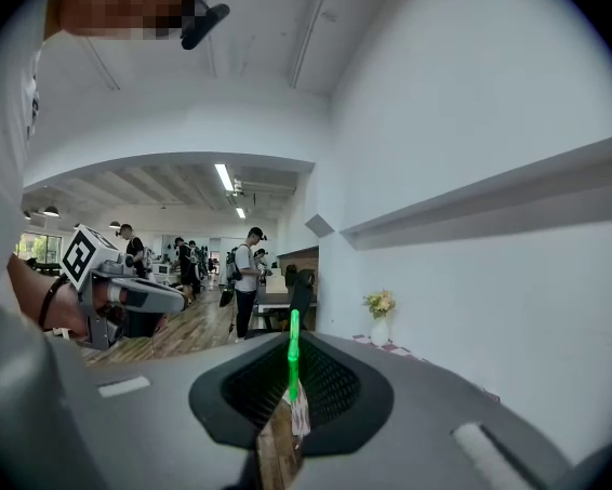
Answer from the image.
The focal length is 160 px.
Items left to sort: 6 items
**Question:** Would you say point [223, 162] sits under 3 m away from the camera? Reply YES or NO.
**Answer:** YES

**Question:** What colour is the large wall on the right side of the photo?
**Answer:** The wall on the right is white.

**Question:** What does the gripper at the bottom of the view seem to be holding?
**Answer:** A thin object with a bright green part

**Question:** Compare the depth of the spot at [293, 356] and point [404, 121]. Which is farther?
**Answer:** point [404, 121]

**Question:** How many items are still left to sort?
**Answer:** There are 6 items left to sort.

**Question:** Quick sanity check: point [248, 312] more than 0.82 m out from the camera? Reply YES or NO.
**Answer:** YES

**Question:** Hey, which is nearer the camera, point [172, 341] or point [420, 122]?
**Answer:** point [420, 122]

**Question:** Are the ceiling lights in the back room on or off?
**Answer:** They are on.

